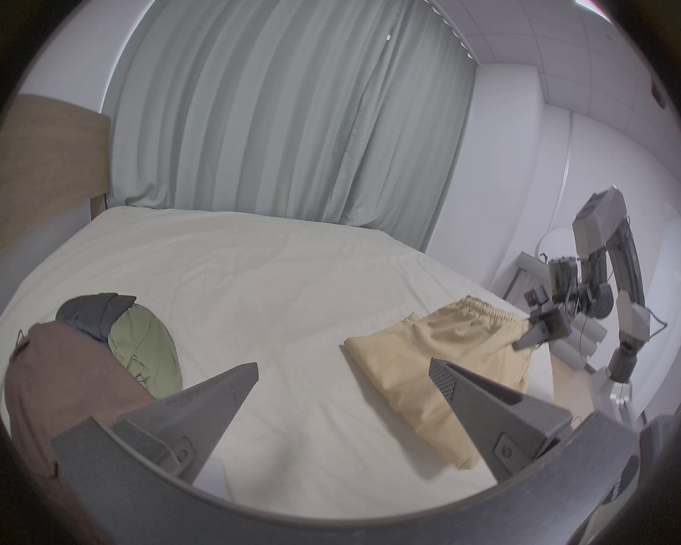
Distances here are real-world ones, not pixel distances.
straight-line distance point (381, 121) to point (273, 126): 78.0 centimetres
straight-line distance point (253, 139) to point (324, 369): 114.7 centimetres
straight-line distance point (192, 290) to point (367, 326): 36.4 centimetres
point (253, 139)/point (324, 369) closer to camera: Point (324, 369)
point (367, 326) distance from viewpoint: 36.9 centimetres
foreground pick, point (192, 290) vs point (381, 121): Point (192, 290)
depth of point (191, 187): 77.2 centimetres
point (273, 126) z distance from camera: 82.5 centimetres
